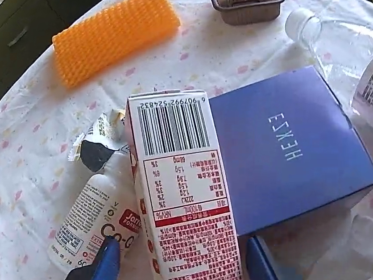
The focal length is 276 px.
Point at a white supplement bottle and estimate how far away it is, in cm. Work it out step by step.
Location: (91, 212)
Opposite edges: (74, 200), (138, 237)
Apparent size = sqrt((138 - 74)^2 + (237 - 200)^2) = 74 px
Actual size ≈ 4.5 cm
Depth = focal length * actual size / apparent size = 276 * 4.5 / 74 = 16.8 cm
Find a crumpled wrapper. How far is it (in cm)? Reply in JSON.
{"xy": [101, 140], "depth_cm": 18.6}
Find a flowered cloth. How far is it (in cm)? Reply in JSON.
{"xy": [2, 167], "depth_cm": 26.6}
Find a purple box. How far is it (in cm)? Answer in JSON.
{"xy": [288, 145], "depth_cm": 12.4}
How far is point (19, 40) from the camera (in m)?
1.10
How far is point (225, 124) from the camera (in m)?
0.14
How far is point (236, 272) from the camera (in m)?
0.11
